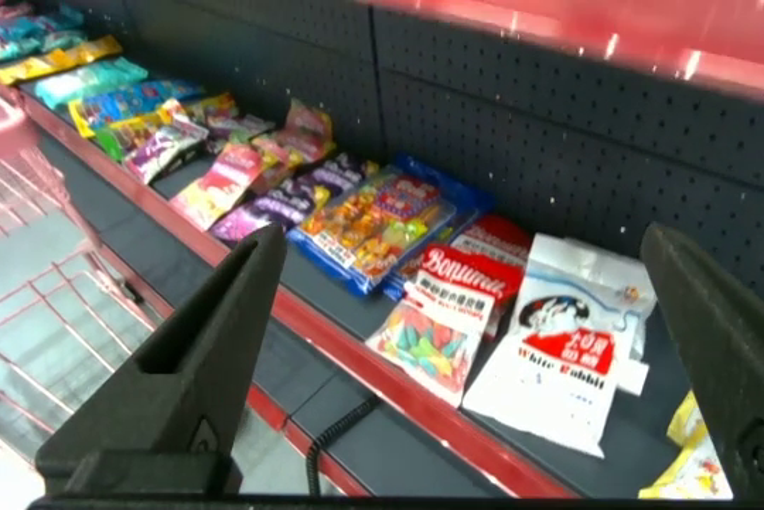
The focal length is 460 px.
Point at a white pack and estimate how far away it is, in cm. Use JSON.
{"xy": [542, 388], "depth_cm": 45.3}
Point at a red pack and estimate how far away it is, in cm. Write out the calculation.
Position in the image: (463, 285)
Edges: (411, 375), (475, 253)
Apparent size = √((475 - 411)² + (375 - 253)²) = 138 px
Real size ≈ 16.4 cm
Depth = focal length · real size / apparent size = 460 · 16.4 / 138 = 54.7 cm
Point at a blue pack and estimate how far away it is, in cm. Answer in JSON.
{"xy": [360, 238], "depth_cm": 60.6}
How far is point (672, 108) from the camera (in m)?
0.457
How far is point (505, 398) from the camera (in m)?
0.460
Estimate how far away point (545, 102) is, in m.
0.537
